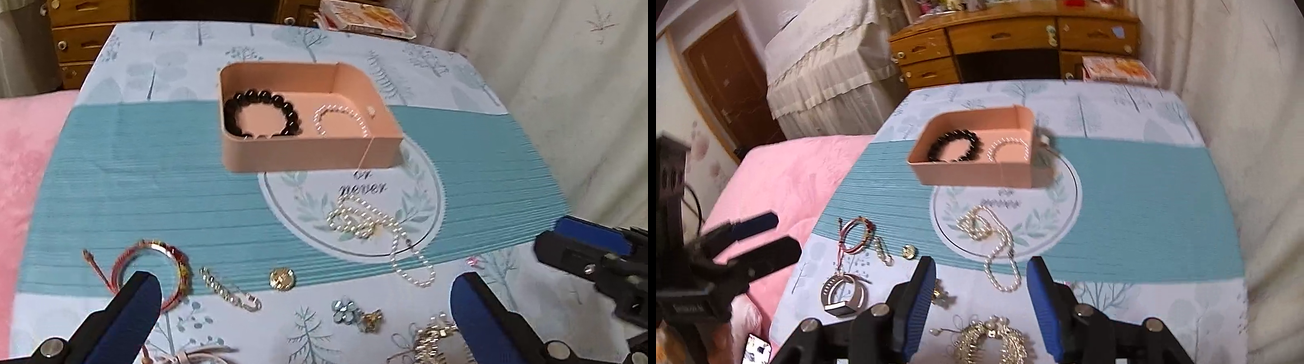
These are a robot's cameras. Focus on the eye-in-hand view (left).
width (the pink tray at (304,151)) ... 18.1cm.
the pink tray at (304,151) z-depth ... 32.3cm.
